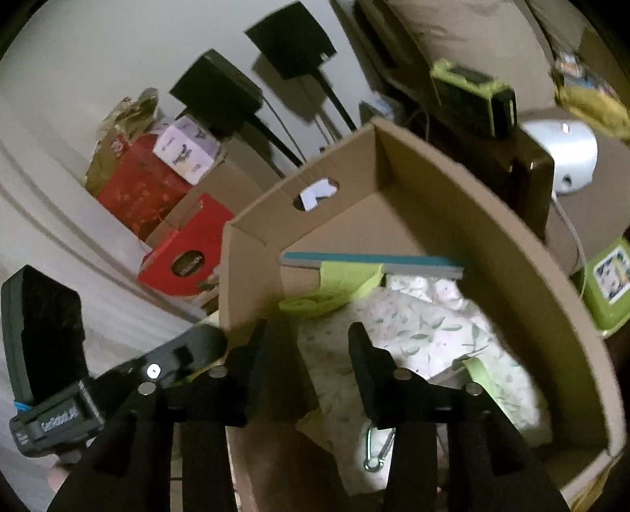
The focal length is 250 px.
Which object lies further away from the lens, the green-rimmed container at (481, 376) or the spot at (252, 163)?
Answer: spot at (252, 163)
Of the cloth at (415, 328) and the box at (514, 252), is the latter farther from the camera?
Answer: no
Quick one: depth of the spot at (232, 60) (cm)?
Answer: 60.7
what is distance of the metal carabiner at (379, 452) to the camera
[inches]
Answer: 5.0
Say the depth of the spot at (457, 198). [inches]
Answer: 6.3
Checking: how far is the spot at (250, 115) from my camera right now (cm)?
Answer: 54.7
